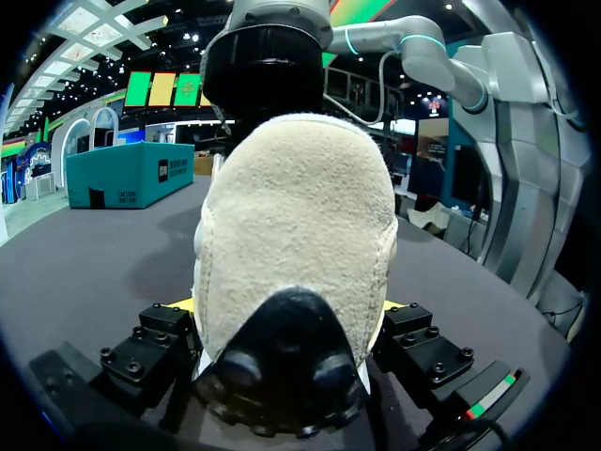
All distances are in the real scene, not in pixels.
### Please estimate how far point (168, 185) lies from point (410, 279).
approximately 55.2 centimeters

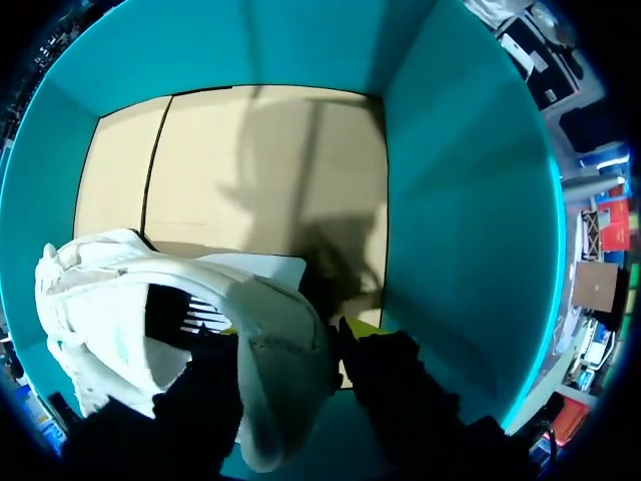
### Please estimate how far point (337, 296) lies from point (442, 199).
approximately 10.4 centimeters

